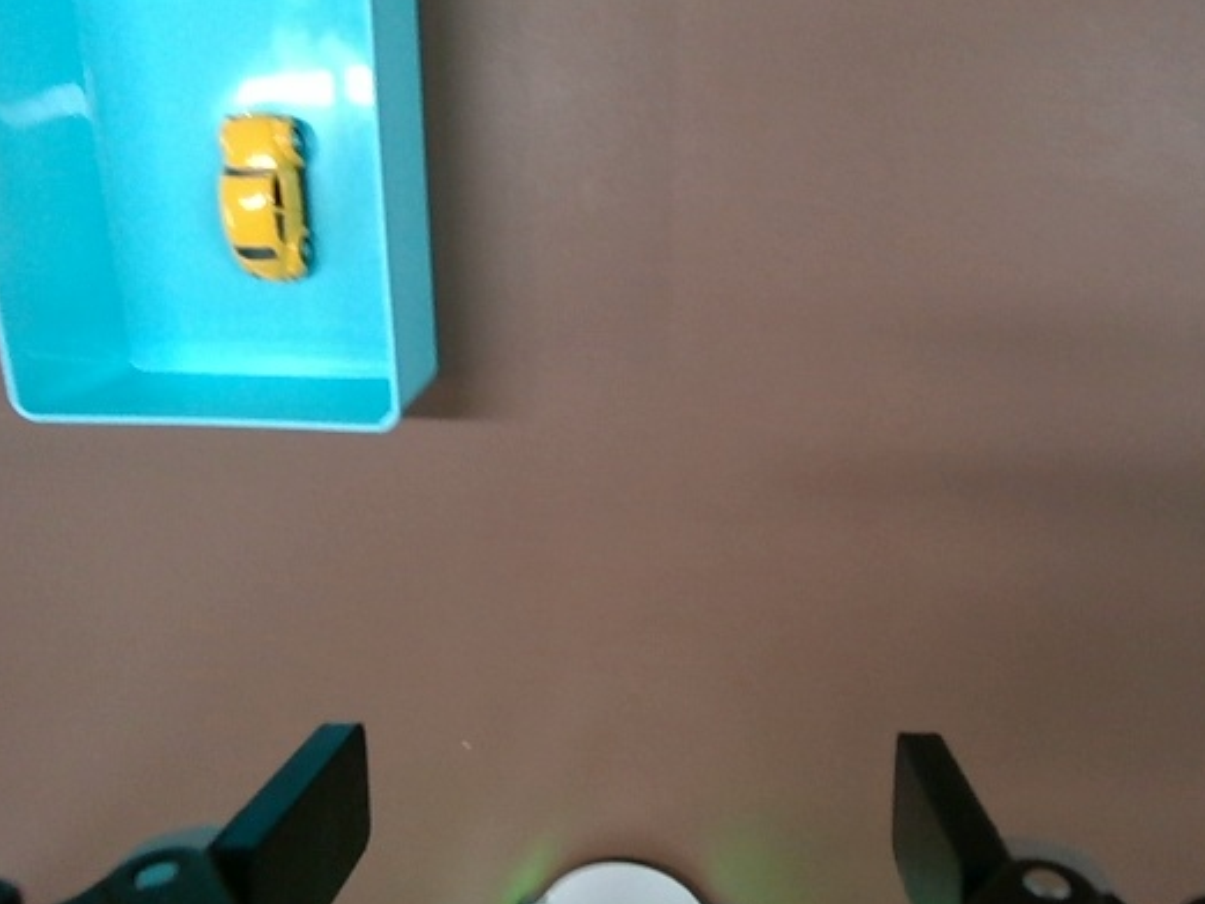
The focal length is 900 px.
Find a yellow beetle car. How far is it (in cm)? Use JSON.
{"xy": [262, 209], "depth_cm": 56.6}
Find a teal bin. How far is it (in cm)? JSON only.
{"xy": [123, 12], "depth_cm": 56.5}
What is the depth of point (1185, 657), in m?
0.655
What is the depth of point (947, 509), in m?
0.633
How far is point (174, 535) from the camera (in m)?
0.665
